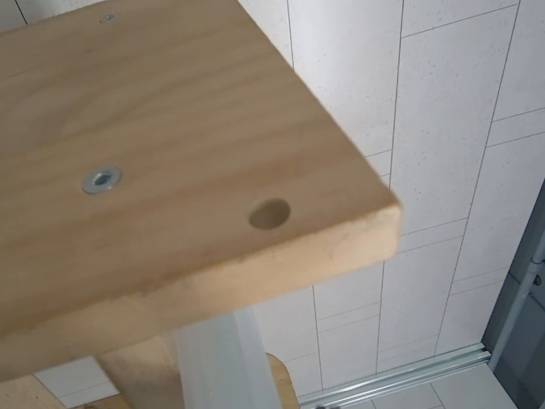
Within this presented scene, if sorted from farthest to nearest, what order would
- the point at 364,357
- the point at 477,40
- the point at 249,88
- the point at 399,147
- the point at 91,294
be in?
1. the point at 364,357
2. the point at 399,147
3. the point at 477,40
4. the point at 249,88
5. the point at 91,294

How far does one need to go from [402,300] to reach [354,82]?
16.86 inches

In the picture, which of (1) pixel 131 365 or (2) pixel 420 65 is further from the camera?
(2) pixel 420 65

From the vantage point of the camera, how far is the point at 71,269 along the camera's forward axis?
74 millimetres

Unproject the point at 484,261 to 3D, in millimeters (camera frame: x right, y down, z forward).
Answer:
(353, 91, 732)

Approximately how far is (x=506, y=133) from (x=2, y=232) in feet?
1.992

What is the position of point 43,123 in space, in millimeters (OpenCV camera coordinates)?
(-77, -25, 121)

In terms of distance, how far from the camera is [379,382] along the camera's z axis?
0.885 meters

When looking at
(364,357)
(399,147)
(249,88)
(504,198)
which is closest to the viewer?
(249,88)

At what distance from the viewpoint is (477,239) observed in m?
0.691

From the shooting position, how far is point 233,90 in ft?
0.382

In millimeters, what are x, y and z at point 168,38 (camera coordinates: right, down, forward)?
(-44, -64, 157)

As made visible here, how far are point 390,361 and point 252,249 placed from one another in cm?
88.9

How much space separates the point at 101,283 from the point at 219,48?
0.098 meters

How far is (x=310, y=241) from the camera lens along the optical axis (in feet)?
0.242

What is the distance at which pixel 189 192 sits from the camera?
86 millimetres

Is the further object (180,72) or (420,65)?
(420,65)

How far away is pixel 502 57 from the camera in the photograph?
49.1 centimetres

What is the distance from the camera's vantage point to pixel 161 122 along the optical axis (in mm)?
110

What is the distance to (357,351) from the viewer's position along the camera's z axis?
2.690 ft

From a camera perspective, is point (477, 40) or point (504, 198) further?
point (504, 198)

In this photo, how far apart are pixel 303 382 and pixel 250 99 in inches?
32.49

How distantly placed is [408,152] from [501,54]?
0.455 ft
